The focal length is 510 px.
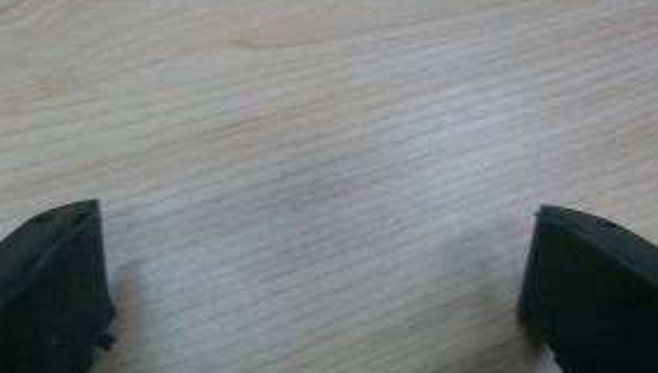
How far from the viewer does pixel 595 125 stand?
0.159 m

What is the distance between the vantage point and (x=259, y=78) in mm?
152

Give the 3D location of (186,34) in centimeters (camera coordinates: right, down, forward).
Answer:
(-4.4, -4.7, 15.7)

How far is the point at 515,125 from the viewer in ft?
0.511

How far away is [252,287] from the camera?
0.407 feet

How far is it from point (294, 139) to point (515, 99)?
0.220 feet

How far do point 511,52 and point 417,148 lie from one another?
0.048 meters

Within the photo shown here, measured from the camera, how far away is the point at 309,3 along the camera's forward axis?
167 millimetres

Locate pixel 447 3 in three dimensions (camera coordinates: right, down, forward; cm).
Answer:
(3.7, -5.9, 17.3)

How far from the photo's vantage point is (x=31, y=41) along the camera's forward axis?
14.9 centimetres

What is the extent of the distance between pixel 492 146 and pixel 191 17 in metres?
0.099

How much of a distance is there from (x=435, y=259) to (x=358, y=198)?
0.026 m

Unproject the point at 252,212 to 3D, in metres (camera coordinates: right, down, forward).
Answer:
(-0.021, 0.007, 0.134)

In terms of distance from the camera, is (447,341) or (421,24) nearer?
(447,341)

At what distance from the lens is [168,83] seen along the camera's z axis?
0.148m

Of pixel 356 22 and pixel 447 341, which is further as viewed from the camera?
pixel 356 22

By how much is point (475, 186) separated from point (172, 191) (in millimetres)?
83

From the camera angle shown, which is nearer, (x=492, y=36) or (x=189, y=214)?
(x=189, y=214)

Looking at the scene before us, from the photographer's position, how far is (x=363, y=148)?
0.146 metres

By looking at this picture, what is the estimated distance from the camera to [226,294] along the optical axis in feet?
0.402
